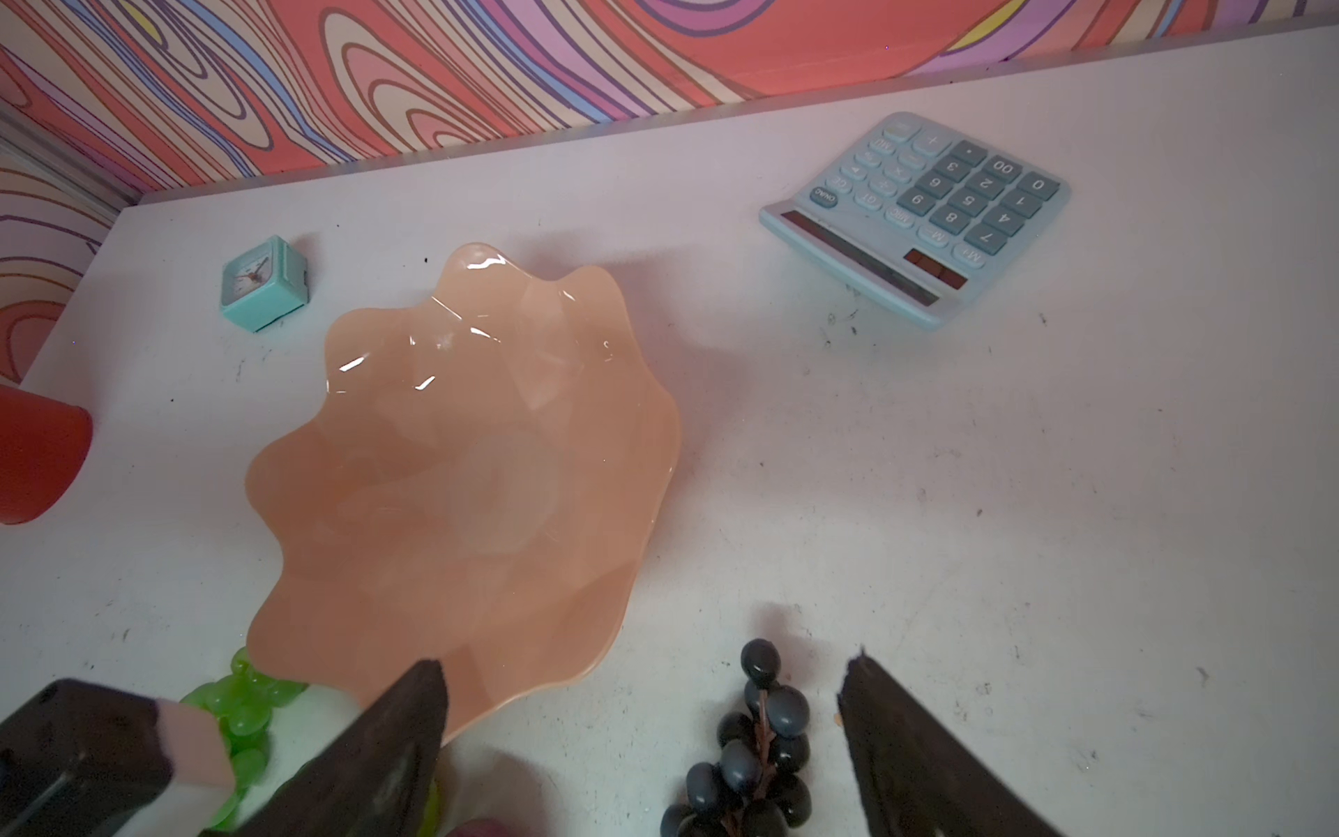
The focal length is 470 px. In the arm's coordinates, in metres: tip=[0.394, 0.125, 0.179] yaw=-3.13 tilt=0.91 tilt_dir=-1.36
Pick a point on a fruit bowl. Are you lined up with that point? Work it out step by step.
Fruit bowl: at (457, 503)
Where the gripper would land if lowered straight down: (720, 657)
Gap right in the picture ≈ -0.162 m
Gap up in the picture ≈ 0.084 m
Picture right, in the arm's axes = (cos(yaw), sin(yaw)) = (cos(-3.13), sin(-3.13)) = (-1.000, -0.012)
Picture up, in the arm's axes = (-sin(yaw), cos(yaw)) = (0.012, -1.000)
Move = gap right * picture right + gap up * picture up = -0.162 * (-1.000, -0.012) + 0.084 * (0.012, -1.000) = (0.163, -0.082) m
Goal = tip + move = (0.394, 0.125) + (0.163, -0.082) = (0.557, 0.043) m
Distance to move = sqrt(0.163^2 + (-0.082)^2) = 0.182 m
Lined up (within 0.02 m)? 0.182 >= 0.02, so no
